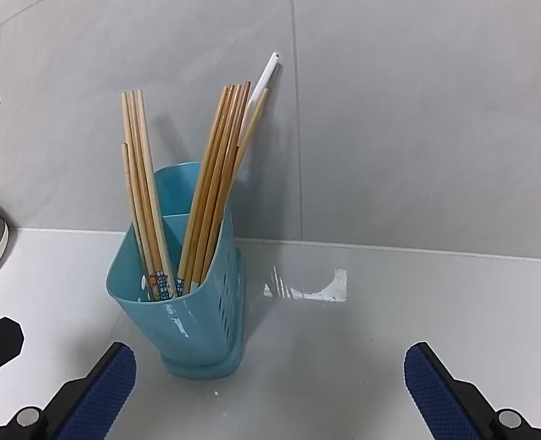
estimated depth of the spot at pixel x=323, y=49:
24.6 cm.
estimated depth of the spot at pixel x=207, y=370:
27.3 cm.
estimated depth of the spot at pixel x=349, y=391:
26.2 cm.
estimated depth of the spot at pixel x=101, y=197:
40.0 cm.
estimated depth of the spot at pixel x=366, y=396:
25.6 cm.
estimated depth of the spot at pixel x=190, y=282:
26.1 cm.
